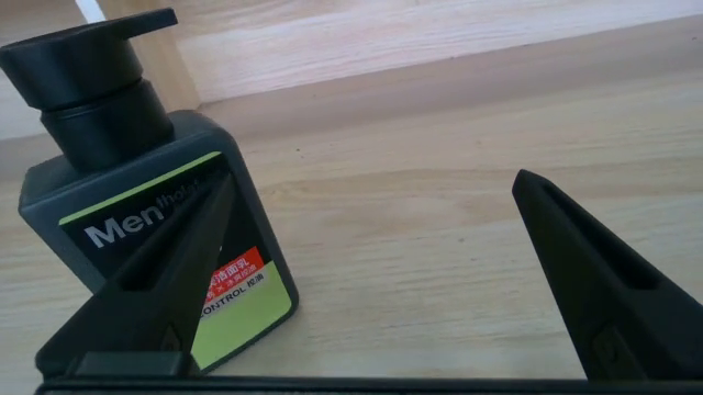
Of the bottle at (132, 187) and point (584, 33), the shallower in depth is the bottle at (132, 187).
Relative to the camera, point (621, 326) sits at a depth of 7.0 cm.
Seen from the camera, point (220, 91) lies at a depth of 45.6 cm.
